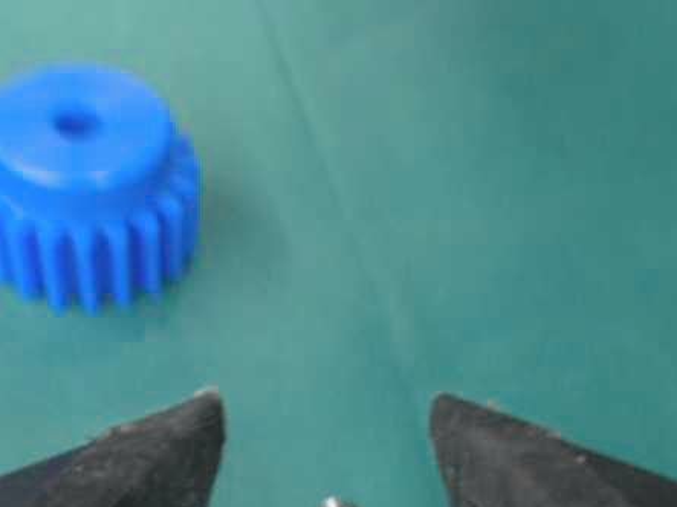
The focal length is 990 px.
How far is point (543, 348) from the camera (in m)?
0.30
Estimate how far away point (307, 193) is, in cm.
32.9
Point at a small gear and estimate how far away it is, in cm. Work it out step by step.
Position in the image: (81, 168)
Edges: (79, 66), (79, 301)
Size in pixels = 301 - 66 = 235 px
Real size ≈ 6.7 cm
Distance from the camera = focal length · real size / size in pixels = 990 · 6.7 / 235 = 28.2 cm
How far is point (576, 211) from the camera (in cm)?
33.7
